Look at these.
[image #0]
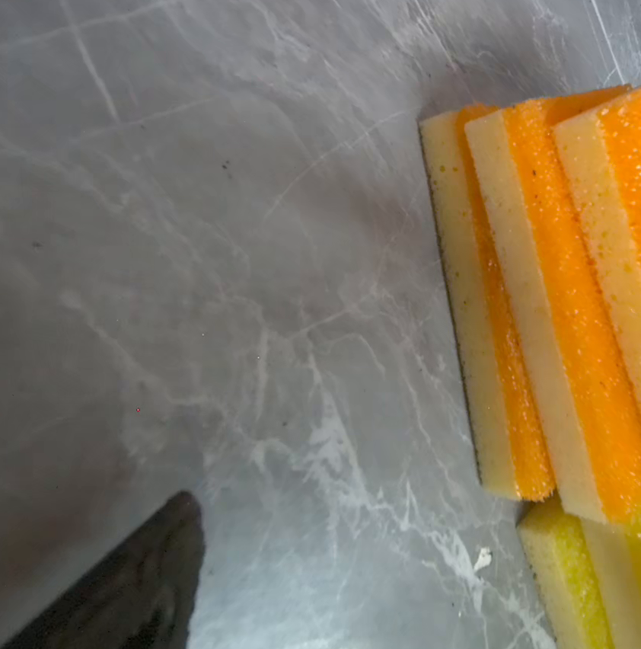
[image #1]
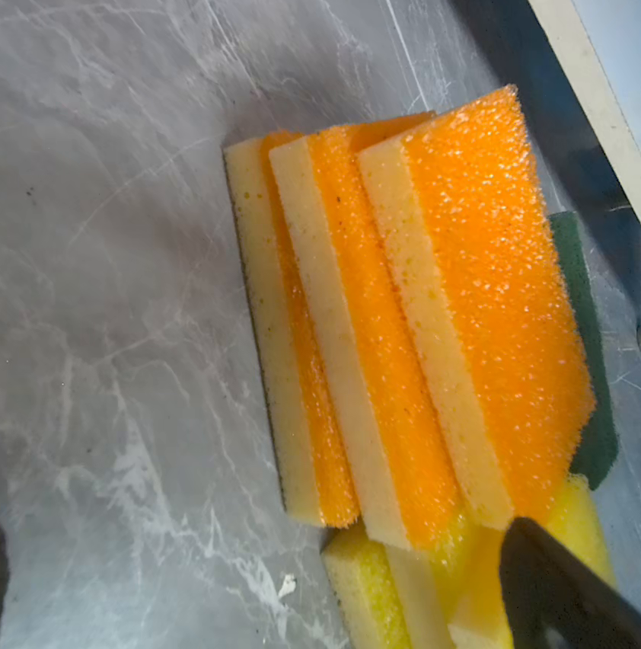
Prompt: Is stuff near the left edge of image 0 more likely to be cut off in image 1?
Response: yes

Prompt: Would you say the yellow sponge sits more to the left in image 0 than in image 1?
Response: no

